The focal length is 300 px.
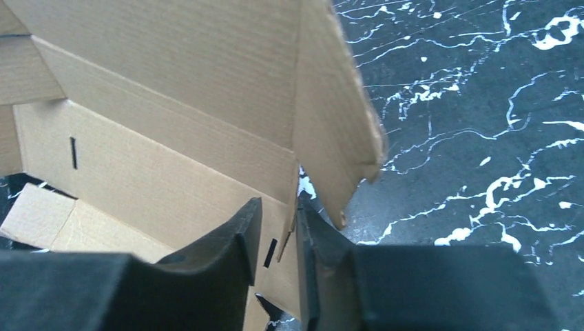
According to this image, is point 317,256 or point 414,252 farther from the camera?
point 317,256

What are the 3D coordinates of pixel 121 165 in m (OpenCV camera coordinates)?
(-0.122, -0.002, 0.212)

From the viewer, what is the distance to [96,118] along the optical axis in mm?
200

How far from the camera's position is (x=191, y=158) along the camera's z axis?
18.8cm

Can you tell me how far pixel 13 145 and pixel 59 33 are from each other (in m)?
0.139

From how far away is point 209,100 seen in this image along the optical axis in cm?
14.5

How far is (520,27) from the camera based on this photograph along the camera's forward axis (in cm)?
25.7

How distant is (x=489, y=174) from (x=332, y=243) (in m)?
0.200

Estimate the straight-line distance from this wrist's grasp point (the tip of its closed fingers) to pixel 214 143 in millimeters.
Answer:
51

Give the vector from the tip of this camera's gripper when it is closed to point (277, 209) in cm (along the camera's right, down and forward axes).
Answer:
(-0.1, 0.8, 3.5)

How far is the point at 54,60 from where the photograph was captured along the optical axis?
178 millimetres

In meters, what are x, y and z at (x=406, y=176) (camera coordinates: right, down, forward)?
(0.091, 0.007, 0.237)

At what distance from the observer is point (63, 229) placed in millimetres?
249

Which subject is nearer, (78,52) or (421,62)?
(78,52)

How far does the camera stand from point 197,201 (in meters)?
0.200

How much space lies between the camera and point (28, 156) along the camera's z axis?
0.804 ft

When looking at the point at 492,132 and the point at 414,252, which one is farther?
the point at 492,132

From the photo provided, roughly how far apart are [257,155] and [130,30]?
0.269ft

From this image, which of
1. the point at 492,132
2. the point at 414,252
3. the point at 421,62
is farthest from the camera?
the point at 421,62

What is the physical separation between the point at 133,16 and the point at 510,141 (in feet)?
0.872

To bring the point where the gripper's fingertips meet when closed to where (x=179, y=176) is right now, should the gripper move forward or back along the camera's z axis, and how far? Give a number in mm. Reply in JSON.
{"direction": "forward", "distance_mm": 48}

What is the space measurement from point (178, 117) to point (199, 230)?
0.088 m

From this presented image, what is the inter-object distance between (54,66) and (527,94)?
1.128 feet

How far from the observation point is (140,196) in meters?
0.220

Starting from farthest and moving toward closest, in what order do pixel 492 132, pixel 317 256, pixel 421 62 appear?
pixel 421 62, pixel 492 132, pixel 317 256

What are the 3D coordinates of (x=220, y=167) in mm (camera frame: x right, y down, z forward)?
(-43, -1, 181)

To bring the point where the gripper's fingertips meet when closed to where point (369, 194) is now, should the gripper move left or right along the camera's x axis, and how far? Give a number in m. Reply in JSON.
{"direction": "right", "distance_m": 0.069}
